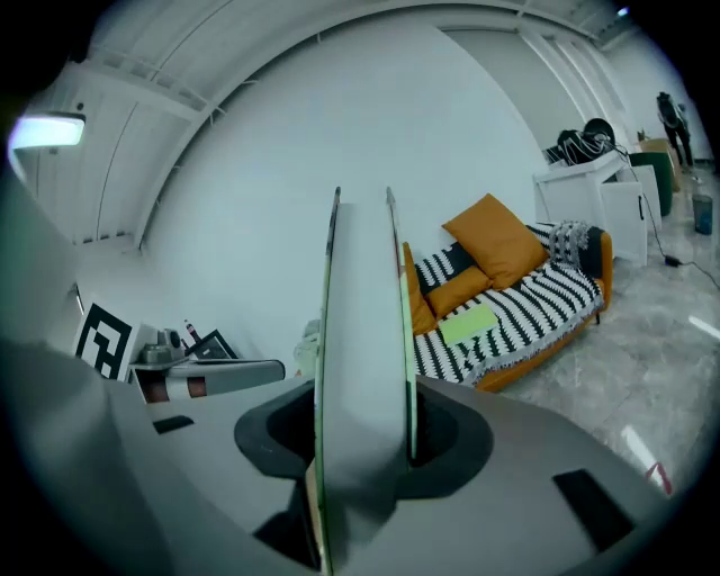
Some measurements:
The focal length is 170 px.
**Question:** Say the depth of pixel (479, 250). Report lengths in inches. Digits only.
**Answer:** 31.9

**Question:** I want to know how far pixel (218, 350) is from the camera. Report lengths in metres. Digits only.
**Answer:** 1.118

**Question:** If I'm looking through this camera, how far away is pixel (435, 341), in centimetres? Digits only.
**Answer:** 75.1

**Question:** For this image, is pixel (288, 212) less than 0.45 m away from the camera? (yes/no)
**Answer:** No.

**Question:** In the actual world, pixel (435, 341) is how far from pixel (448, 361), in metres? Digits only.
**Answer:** 0.148

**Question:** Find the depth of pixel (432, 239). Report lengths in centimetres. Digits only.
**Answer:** 102.0

